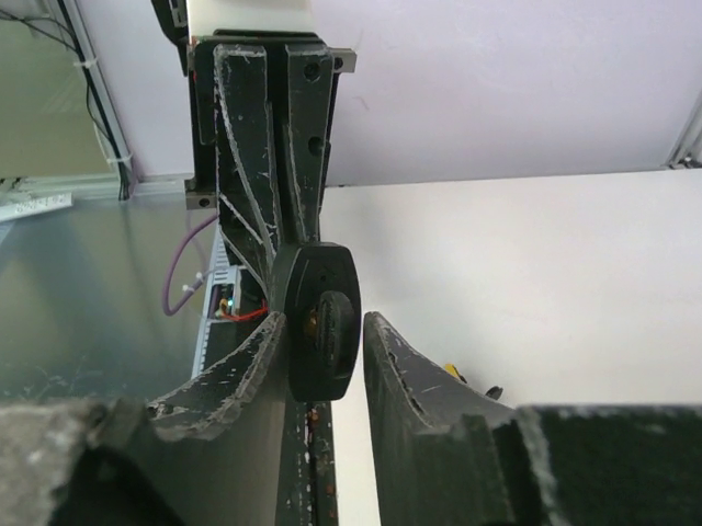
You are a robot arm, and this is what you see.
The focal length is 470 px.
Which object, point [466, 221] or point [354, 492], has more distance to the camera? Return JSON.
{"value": "point [466, 221]"}
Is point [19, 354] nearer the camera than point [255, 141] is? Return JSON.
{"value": false}
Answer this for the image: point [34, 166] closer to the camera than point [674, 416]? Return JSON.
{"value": false}
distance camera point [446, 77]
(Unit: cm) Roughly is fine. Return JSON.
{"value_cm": 77}
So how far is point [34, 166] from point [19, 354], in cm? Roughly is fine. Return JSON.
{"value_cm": 49}
